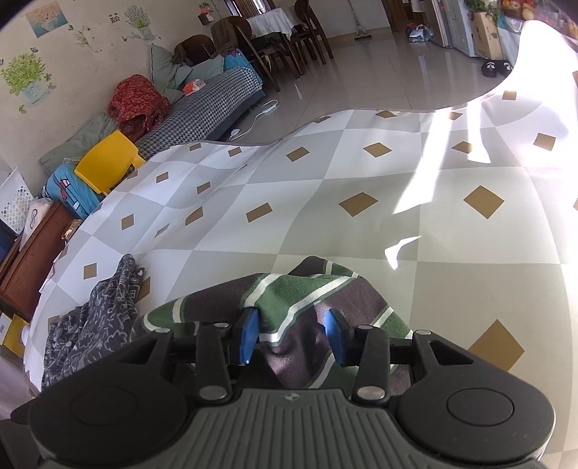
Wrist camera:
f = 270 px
the spot at [201, 136] rearward offset from the spot at [357, 212] = 1.019 m.
depth reading for the spot at [311, 376] = 0.132 m.
the spot at [220, 199] range from camera = 0.549 m.
